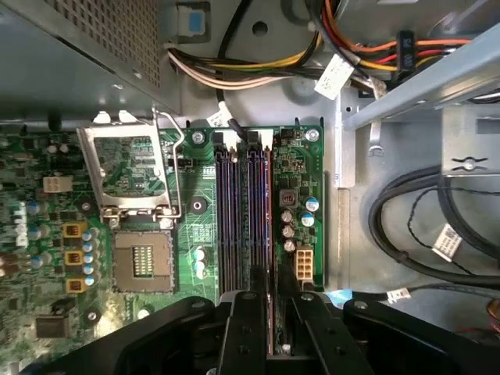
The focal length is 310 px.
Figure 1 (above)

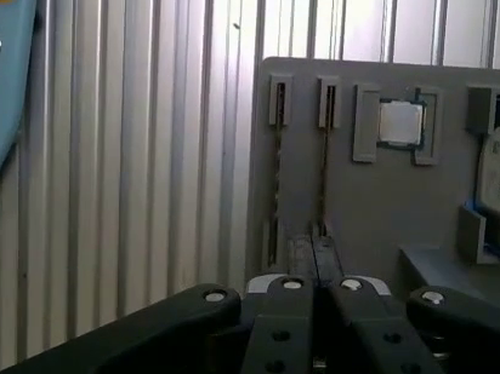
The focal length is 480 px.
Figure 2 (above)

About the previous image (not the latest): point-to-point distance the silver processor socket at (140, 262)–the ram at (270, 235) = 3 in
